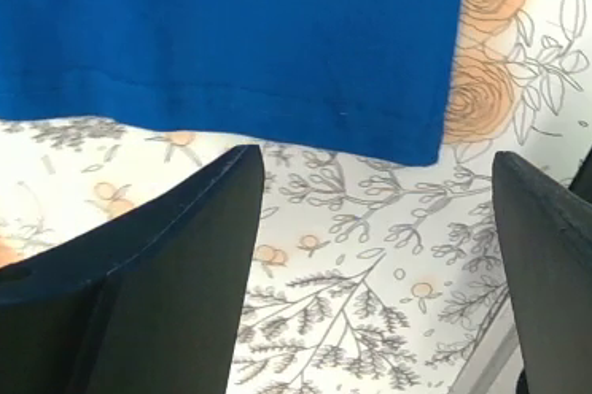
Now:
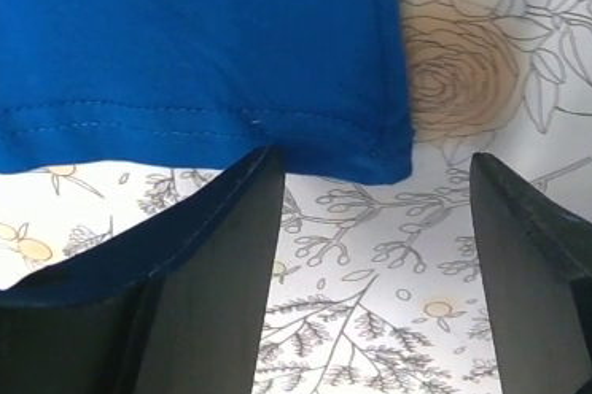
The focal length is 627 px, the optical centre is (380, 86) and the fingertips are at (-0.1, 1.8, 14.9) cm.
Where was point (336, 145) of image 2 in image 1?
[393, 135]
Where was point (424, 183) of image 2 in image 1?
[437, 175]
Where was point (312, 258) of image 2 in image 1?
[341, 234]
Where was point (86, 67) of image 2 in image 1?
[243, 60]
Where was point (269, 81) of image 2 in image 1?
[361, 85]
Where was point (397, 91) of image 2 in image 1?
[441, 100]
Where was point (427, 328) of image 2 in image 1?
[409, 308]
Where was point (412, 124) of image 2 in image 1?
[443, 128]
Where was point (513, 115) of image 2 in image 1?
[505, 129]
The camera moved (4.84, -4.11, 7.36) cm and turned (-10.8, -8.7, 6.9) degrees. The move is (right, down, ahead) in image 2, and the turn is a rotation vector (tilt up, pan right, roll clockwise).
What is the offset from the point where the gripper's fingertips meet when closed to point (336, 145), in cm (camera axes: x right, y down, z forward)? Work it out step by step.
Match in image 1: (393, 135)
Lens distortion: small
Without the rotation = (393, 135) rotated by (10.8, 8.7, -6.9) degrees = (488, 9)
Disparity in x = 488 − 336 = 152 px
Pixels from centre = 488 − 380 = 108 px
Depth = (focal length × move right − pixels from centre × move ahead) / disparity = (627 × 4.84 − 108 × 7.36) / 152 = (3034.68 − 794.88) / 152 = 2239.8 / 152 = 14.7 cm
Right of the camera = (x − centre x) × depth / focal length = (336 − 380) × 14.7 / 627 = -1.0 cm
Down from the camera = (y − centre y) × depth / focal length = (145 − 86) × 14.7 / 627 = 1.4 cm
From the fingertips = (right, down, depth) − fingertips = (-1.0, 1.4, 14.7) − (-0.1, 1.8, 14.9) = (-0.9, -0.4, -0.2) cm
Between the fingers? yes
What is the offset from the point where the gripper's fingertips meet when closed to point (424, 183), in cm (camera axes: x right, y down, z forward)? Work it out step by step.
Match in image 1: (437, 175)
Lens distortion: small
Without the rotation = (437, 175) rotated by (10.8, 8.7, -6.9) degrees = (538, 44)
Disparity in y = 44 − 183 = -139 px
Pixels from centre = 44 − 86 = -42 px
Depth = (focal length × move down − pixels from centre × move ahead) / disparity = (627 × (-4.11) − (-42) × 7.36) / (-139) = (-2576.97 − (-309.12)) / (-139) = -2267.85 / (-139) = 16.3 cm
Right of the camera = (x − centre x) × depth / focal length = (424 − 380) × 16.3 / 627 = 1.1 cm
Down from the camera = (y − centre y) × depth / focal length = (183 − 86) × 16.3 / 627 = 2.5 cm
From the fingertips = (right, down, depth) − fingertips = (1.1, 2.5, 16.3) − (-0.1, 1.8, 14.9) = (1.2, 0.7, 1.4) cm
Between the fingers? maybe
